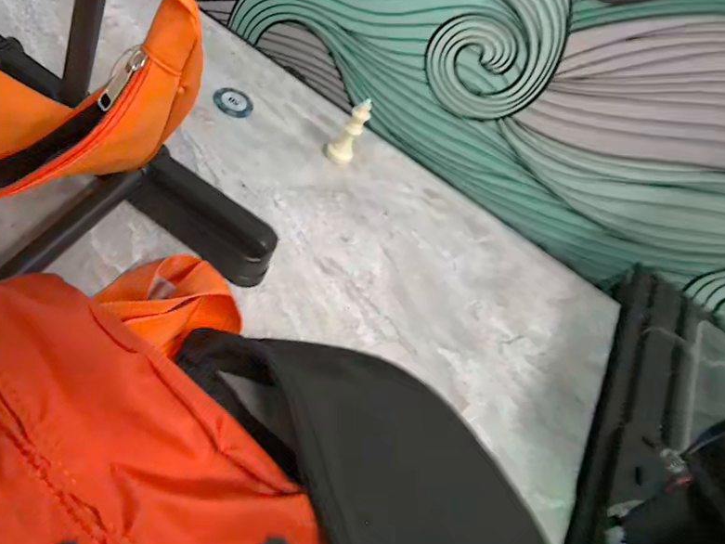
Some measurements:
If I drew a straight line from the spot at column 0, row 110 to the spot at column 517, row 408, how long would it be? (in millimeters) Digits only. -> 424
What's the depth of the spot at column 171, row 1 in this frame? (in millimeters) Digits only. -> 290
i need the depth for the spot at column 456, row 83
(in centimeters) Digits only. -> 70
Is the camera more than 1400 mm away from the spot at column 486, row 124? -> no
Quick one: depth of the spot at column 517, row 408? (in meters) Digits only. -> 0.53
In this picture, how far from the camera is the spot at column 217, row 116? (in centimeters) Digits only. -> 57
